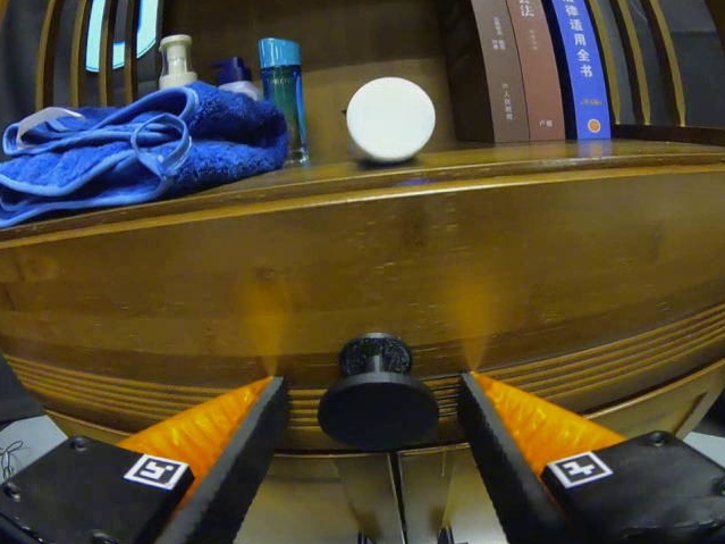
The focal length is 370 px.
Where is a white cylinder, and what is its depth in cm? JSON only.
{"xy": [393, 110], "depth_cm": 14.5}
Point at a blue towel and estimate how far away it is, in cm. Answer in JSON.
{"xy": [60, 165], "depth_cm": 13.6}
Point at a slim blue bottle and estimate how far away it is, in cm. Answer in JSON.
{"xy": [281, 80], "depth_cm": 30.7}
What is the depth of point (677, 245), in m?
0.127
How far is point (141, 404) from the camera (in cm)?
14.6
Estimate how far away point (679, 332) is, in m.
0.138
